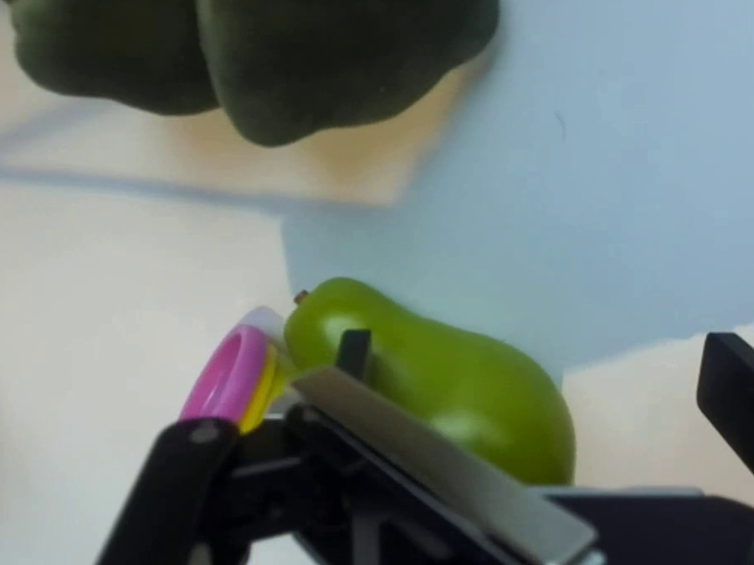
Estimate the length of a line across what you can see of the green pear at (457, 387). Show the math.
Actual span ≈ 9.5 cm
Endpoints: (289, 315), (575, 439)
Apparent span = √((575 − 289)² + (439 − 315)²) = 312 px
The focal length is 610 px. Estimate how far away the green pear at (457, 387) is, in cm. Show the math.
Distance = focal length × actual span ÷ apparent span = 610 × 9.5 ÷ 312 = 18.6 cm
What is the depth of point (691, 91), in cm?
14.9
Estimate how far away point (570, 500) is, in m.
0.088
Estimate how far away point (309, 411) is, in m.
0.110
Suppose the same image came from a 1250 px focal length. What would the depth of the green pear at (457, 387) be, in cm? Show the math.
Distance = focal length × actual span ÷ apparent span = 1250 × 9.5 ÷ 312 = 38.1 cm
